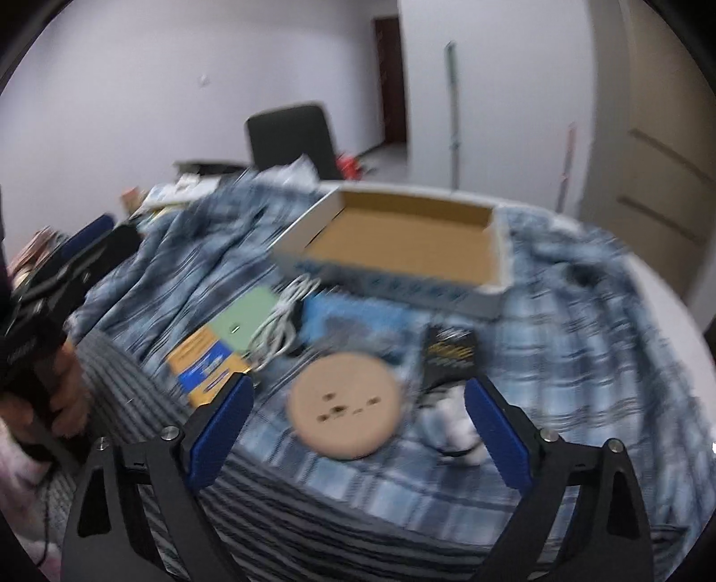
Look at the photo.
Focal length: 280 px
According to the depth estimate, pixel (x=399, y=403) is 168 mm from the camera.
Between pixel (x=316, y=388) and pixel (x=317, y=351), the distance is 33 mm.
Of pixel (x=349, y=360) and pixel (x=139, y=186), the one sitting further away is pixel (x=139, y=186).
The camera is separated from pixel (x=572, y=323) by 217 mm.
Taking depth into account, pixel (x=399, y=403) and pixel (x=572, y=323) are 204 mm apart.
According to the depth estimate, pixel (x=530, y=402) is 169 mm from the camera.
